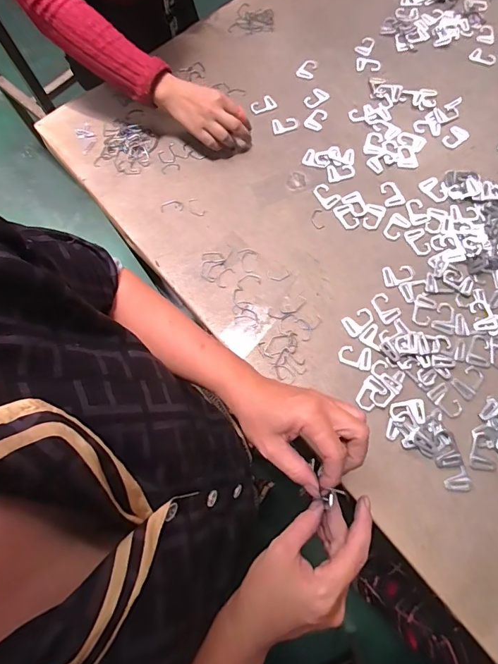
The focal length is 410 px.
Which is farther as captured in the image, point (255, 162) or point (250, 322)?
point (255, 162)

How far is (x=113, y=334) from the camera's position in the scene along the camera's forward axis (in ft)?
1.058

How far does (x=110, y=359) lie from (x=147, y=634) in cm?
16.9

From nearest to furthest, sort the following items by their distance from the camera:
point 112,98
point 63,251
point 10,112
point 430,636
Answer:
1. point 63,251
2. point 112,98
3. point 430,636
4. point 10,112

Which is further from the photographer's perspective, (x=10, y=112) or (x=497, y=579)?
(x=10, y=112)

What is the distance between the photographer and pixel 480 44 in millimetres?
700

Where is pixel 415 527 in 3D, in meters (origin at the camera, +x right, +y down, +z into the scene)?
(0.191, 0.218, 0.492)

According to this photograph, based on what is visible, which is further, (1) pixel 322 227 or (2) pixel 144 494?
(1) pixel 322 227

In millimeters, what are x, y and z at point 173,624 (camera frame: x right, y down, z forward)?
(-46, 176, 273)

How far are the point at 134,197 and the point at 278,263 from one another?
0.852 feet

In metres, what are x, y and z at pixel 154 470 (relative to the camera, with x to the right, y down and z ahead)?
(-0.068, 0.096, 0.305)

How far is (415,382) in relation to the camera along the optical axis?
53.3cm

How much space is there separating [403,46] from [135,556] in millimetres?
880

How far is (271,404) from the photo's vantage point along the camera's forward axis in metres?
0.370

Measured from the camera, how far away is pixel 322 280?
575mm

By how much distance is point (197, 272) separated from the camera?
0.590 m

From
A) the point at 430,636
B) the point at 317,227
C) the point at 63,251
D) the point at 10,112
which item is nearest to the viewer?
the point at 63,251

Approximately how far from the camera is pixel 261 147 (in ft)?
2.129

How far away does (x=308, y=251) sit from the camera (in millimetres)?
589

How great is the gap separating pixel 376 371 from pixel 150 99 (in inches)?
20.76

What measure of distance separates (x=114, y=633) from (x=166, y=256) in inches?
18.14

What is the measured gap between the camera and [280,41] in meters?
0.720

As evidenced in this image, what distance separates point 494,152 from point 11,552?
779 millimetres
